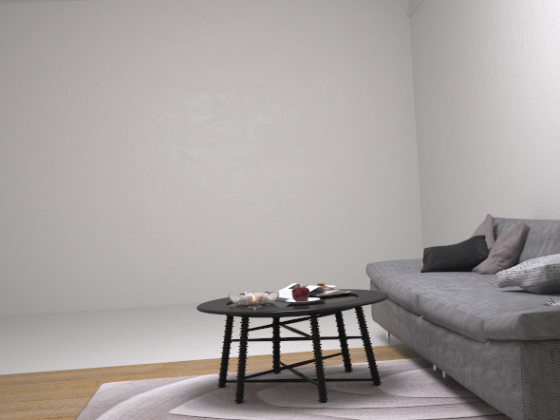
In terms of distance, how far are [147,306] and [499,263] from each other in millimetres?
4838

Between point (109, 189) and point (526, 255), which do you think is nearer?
point (526, 255)

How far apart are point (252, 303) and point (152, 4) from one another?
18.2 ft

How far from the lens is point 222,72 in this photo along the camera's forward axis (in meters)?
8.91

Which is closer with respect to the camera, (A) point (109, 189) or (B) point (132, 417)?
(B) point (132, 417)

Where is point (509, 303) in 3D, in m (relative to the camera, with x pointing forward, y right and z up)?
(3.31, 0.91, -0.37)

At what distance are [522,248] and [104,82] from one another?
5.36 metres

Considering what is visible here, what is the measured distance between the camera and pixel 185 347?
229 inches

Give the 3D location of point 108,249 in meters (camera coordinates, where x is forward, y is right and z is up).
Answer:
(8.82, -1.78, -0.41)

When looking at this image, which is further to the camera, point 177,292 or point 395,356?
point 177,292

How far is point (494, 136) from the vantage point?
6.41m

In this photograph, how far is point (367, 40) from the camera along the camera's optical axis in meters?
9.01

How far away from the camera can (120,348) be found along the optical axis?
19.6 feet

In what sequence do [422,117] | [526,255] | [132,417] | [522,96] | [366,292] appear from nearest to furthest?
[132,417], [366,292], [526,255], [522,96], [422,117]

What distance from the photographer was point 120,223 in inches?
348

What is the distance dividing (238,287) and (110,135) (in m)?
2.08

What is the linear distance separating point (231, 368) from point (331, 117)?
4.63m

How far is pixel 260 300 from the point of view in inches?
160

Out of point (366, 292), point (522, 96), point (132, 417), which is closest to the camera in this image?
point (132, 417)

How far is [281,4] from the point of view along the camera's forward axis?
896 cm

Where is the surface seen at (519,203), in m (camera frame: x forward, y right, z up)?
(5.96, 1.71, 0.04)

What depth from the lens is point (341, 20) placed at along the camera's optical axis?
9000 mm

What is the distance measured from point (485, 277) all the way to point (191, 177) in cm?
480
